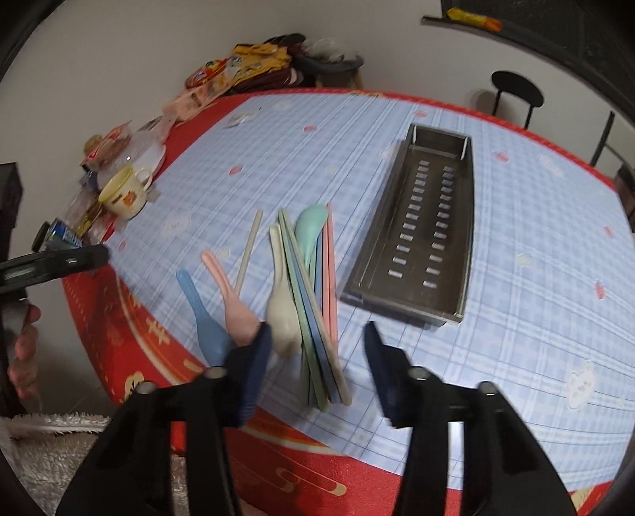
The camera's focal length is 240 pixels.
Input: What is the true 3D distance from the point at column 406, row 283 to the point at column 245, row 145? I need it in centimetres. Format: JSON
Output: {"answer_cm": 39.5}
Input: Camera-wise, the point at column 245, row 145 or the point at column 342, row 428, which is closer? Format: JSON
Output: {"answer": "point at column 342, row 428"}
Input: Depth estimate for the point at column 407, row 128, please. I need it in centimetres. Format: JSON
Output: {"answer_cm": 36.4}
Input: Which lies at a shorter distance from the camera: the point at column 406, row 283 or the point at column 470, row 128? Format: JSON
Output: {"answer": "point at column 406, row 283"}
